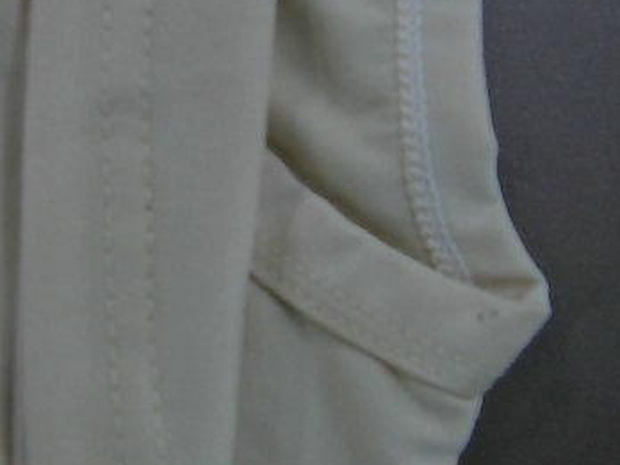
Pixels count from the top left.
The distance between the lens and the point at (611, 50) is 15.6 centimetres.
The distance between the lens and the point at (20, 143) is 13.4 centimetres.
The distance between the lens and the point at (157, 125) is 13.3 centimetres.
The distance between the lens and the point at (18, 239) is 13.5 centimetres.
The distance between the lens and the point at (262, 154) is 13.7 centimetres.
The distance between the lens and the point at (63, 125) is 13.0 centimetres.
